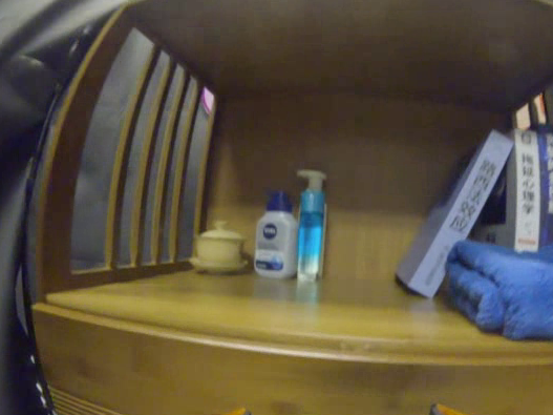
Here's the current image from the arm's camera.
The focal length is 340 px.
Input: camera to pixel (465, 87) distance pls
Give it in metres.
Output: 0.488 m
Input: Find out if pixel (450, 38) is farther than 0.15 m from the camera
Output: yes
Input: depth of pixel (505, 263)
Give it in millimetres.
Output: 216 mm
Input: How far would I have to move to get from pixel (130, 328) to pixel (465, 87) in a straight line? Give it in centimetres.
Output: 59.4 cm
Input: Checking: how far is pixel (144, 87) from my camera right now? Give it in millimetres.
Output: 410 mm
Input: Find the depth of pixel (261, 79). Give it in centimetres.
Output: 57.3 cm
